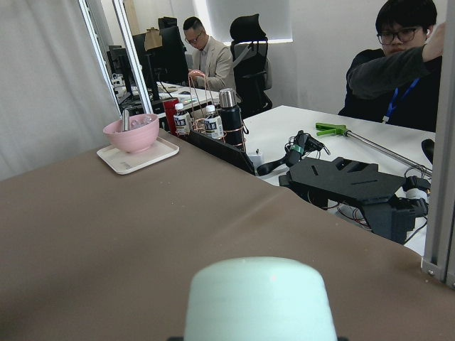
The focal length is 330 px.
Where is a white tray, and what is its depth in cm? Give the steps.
Pixel: (124, 163)
Edge pixels: (105, 161), (178, 149)
Size in pixels = √((178 − 105)² + (161 − 149)²) = 74 px
Actual size ≈ 26.2 cm
Depth = focal length × actual size / size in pixels = 330 × 26.2 / 74 = 116.8 cm
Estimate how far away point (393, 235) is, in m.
0.643
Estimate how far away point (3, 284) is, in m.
0.633
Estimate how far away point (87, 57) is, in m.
1.731
